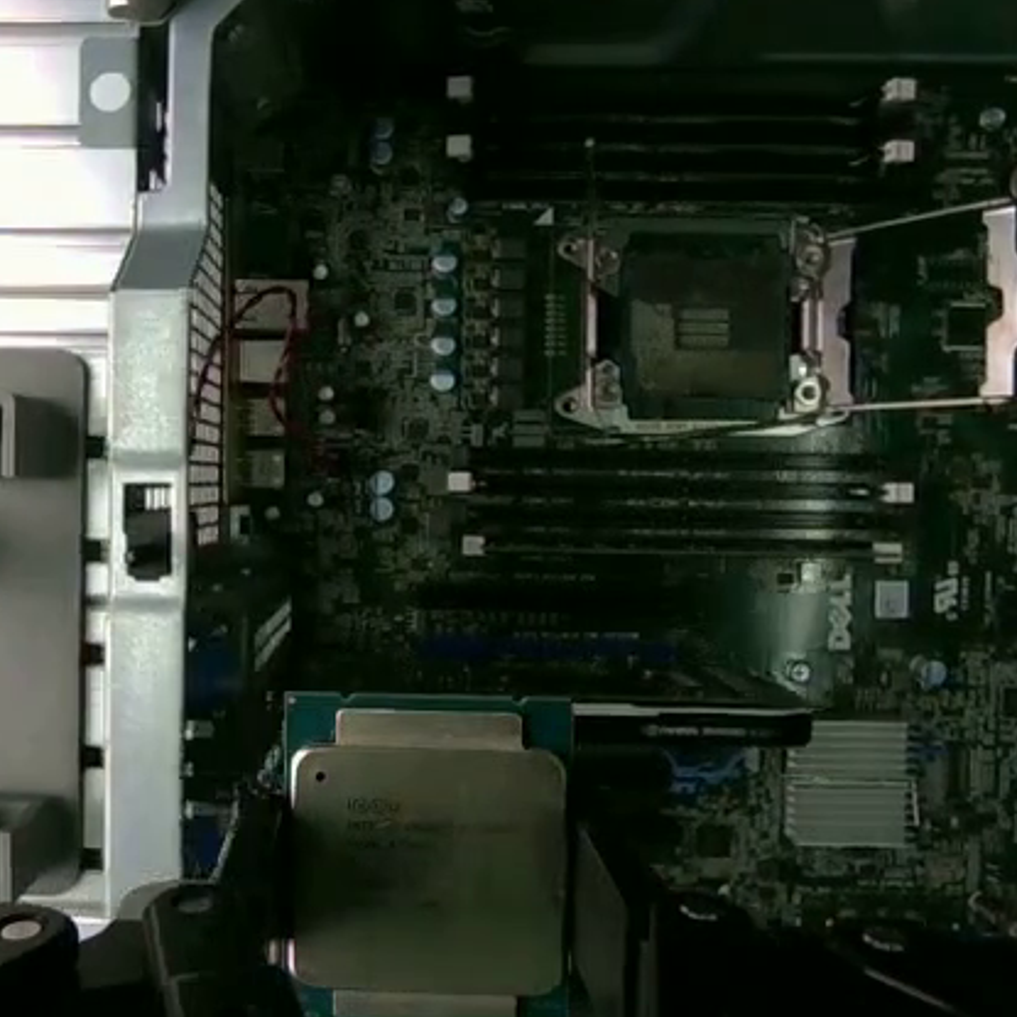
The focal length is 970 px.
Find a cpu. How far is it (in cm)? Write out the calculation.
Location: (425, 863)
Edges: (293, 858), (567, 863)
Size in pixels = √((567 - 293)² + (863 - 858)²) = 274 px
Real size ≈ 4.2 cm
Distance from the camera = focal length · real size / size in pixels = 970 · 4.2 / 274 = 14.9 cm
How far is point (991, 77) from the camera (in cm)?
33.7
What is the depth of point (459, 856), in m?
0.15
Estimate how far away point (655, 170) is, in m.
0.34
